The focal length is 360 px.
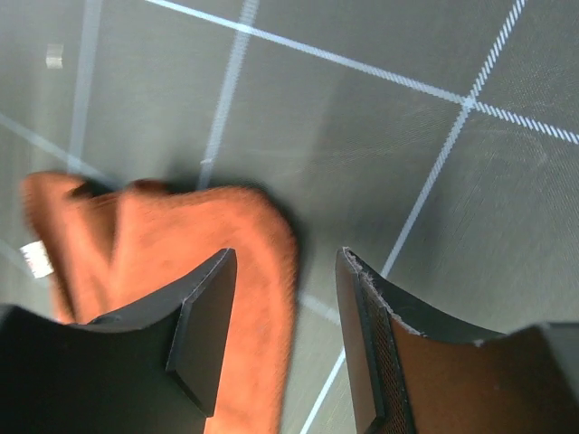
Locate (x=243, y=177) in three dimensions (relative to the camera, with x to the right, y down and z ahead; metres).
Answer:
(-0.023, -0.019, 0.176)

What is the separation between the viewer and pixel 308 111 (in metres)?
0.15

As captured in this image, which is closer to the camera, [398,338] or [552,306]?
[398,338]

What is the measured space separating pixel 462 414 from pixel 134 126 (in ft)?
0.68

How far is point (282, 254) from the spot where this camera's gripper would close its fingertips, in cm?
2.0

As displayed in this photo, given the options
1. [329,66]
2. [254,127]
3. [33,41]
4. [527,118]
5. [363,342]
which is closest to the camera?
[363,342]

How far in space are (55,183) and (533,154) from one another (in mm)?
267

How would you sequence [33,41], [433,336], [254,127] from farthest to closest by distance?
1. [33,41]
2. [254,127]
3. [433,336]

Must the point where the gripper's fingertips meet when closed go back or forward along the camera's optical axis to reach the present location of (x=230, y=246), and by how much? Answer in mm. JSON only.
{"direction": "forward", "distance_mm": 33}

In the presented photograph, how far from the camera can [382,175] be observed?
147 millimetres

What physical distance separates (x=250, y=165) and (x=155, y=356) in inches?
4.74

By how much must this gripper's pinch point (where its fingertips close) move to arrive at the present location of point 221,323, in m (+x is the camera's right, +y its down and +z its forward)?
(-0.021, 0.018, -0.030)

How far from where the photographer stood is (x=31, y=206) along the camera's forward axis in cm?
23.9

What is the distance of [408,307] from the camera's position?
0.09 meters

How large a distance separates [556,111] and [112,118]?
0.22 m

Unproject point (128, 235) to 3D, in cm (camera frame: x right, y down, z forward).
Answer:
(-8.6, 1.0, 18.5)

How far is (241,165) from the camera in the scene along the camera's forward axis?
176 mm

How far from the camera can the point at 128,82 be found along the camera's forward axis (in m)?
0.20

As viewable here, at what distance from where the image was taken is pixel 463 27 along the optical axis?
0.12 metres

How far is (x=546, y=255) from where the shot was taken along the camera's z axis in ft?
0.41

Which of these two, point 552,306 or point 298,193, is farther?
point 298,193

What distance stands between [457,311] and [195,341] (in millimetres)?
107

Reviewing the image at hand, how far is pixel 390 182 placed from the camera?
0.15m

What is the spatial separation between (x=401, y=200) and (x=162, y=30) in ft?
0.48

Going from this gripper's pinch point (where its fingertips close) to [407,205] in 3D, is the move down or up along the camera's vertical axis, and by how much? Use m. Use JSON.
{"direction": "up", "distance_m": 0.022}

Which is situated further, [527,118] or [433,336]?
[527,118]

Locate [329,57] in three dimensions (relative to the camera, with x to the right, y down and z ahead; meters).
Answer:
(0.016, -0.066, 0.147)
